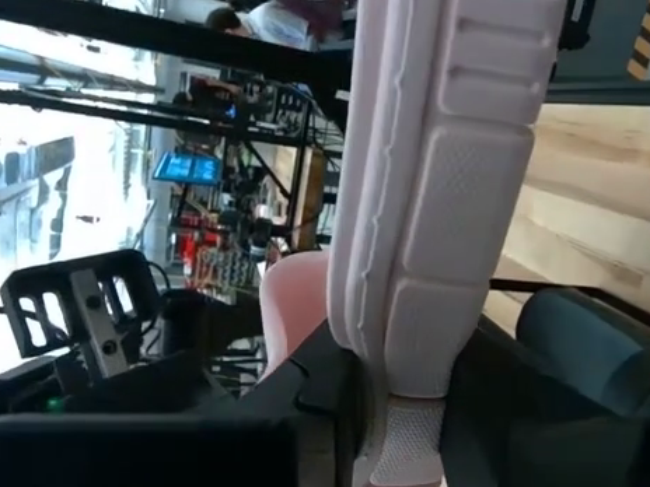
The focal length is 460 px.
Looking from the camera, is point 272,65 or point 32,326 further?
point 272,65

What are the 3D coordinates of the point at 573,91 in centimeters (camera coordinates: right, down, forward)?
(27.1, -16.5, 47.4)

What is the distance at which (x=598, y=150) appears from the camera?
431mm

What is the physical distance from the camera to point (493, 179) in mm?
66

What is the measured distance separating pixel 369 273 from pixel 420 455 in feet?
0.13

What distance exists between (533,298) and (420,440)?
349mm

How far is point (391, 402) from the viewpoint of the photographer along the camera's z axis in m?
0.08

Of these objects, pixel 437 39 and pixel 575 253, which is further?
pixel 575 253

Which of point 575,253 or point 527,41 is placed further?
point 575,253

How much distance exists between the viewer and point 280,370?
0.07m

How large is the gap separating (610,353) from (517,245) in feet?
0.83

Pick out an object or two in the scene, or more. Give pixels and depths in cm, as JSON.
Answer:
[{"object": "sole", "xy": [446, 188], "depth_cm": 6.7}]

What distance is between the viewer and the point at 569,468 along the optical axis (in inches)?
1.69

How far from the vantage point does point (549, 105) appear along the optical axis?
509 mm

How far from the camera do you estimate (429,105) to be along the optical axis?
0.208ft

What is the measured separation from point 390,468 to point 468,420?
0.085 ft

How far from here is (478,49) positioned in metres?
0.06

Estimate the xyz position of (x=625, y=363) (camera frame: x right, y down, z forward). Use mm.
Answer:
(201, 80, 286)
